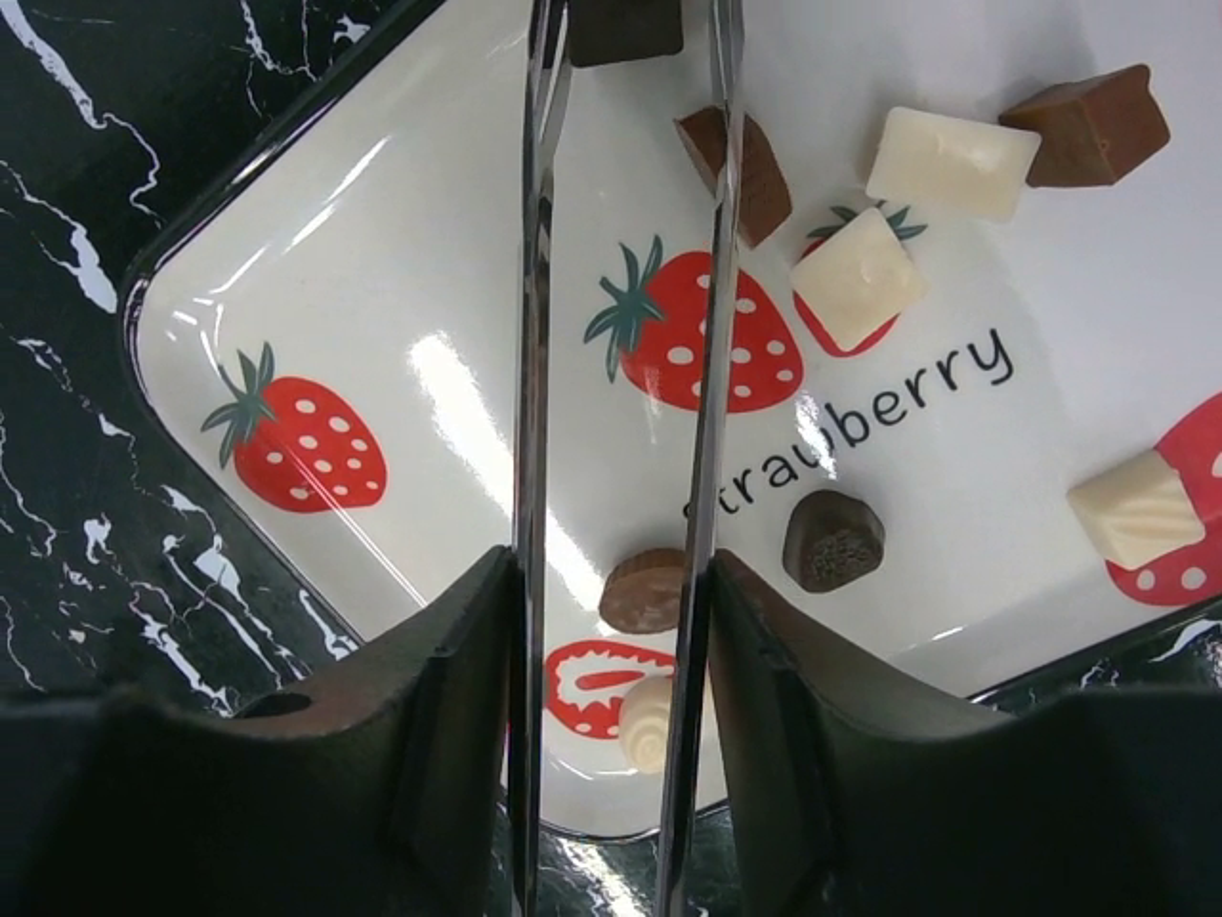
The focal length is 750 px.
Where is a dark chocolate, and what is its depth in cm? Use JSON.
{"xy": [833, 535], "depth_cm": 22.5}
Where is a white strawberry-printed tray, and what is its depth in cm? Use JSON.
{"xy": [346, 291], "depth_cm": 22.6}
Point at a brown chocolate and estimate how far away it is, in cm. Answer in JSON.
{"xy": [1100, 125], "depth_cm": 15.7}
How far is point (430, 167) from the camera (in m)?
0.21
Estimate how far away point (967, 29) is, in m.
0.18
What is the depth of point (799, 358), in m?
0.22
